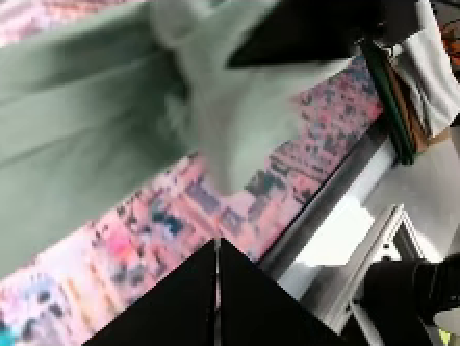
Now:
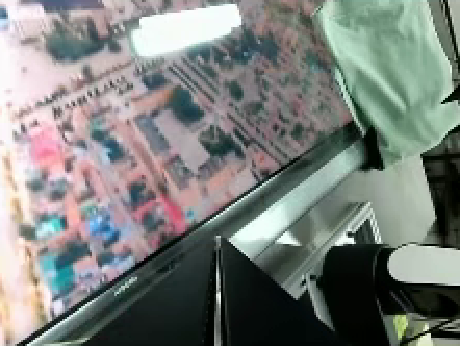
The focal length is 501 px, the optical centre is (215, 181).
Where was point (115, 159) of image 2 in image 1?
[176, 231]
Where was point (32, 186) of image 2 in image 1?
[116, 279]
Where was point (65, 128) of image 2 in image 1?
[130, 221]
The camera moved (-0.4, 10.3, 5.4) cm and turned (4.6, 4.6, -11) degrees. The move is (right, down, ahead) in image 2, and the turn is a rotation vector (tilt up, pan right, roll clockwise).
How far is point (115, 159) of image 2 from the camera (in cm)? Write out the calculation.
Match in image 1: (176, 231)
Lens distortion: small
Without the rotation = (176, 231) rotated by (-4.6, -4.6, 11) degrees = (122, 260)
Shift in y = 260 - 159 = 101 px
Pixels from centre = 260 - 181 = 79 px
Depth = (focal length · move down - pixels from centre · move ahead) / shift = (501 · 10.3 - 79 · 5.4) / 101 = (5160.3 - 426.6) / 101 = 4733.7 / 101 = 46.9 cm
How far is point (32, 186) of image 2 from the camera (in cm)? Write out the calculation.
Match in image 1: (116, 279)
Lens distortion: small
Without the rotation = (116, 279) rotated by (-4.6, -4.6, 11) degrees = (50, 298)
Shift in y = 298 - 186 = 112 px
Pixels from centre = 298 - 181 = 117 px
Depth = (focal length · move down - pixels from centre · move ahead) / shift = (501 · 10.3 - 117 · 5.4) / 112 = (5160.3 - 631.8) / 112 = 4528.5 / 112 = 40.4 cm
